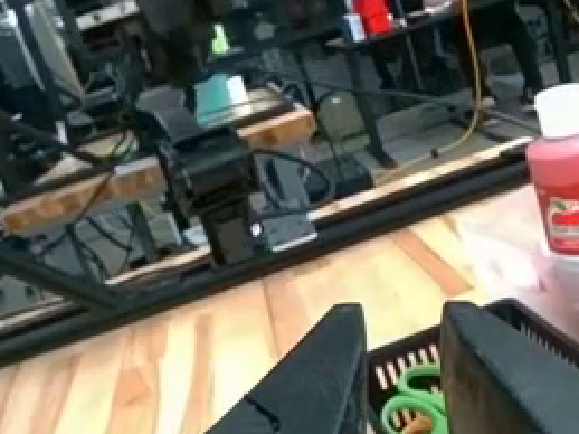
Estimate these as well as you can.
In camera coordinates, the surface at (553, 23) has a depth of 424.0 centimeters.
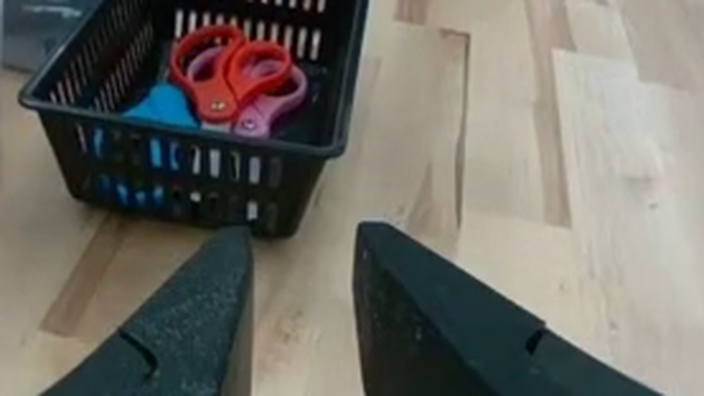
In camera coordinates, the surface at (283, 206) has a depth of 29.5 centimeters.
